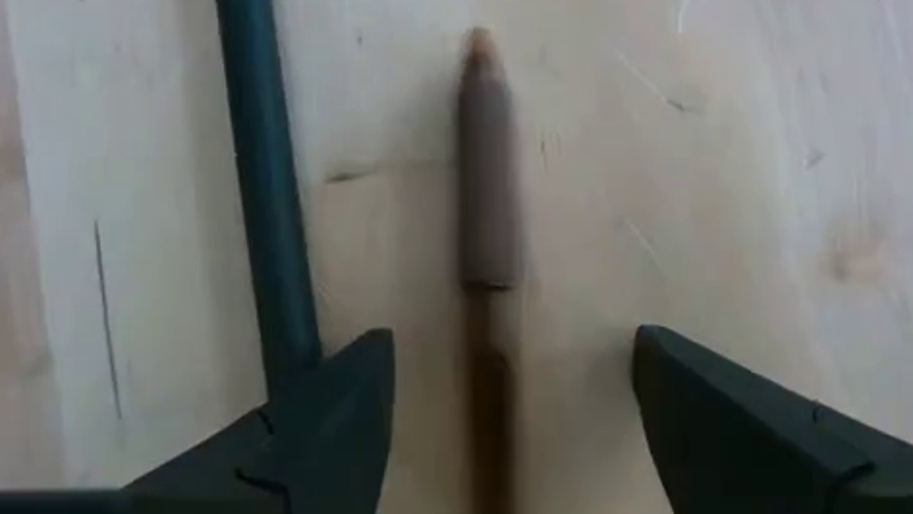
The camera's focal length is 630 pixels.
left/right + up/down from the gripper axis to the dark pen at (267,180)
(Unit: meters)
left: 0.048m, then up: 0.028m
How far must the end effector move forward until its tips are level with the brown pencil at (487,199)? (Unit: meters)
0.017m
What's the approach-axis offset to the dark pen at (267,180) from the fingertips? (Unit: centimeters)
1.8cm
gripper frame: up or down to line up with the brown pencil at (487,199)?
up
